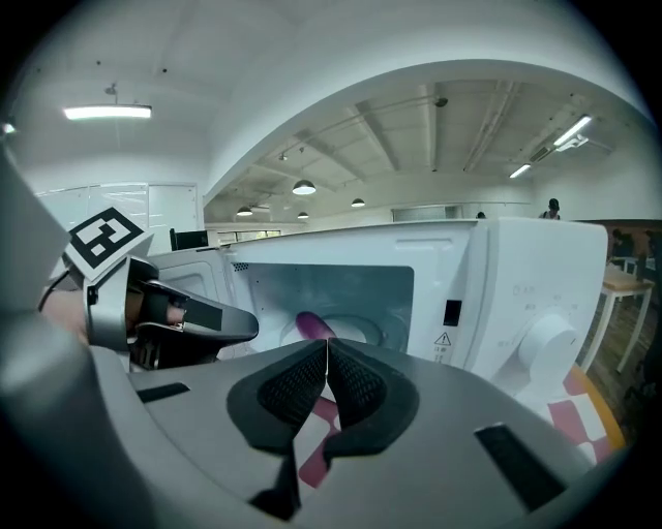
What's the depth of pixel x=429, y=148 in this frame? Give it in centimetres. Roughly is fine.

367

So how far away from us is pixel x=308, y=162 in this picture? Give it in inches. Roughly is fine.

179

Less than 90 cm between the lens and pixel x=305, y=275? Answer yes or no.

Yes

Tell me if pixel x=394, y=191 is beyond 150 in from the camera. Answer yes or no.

Yes

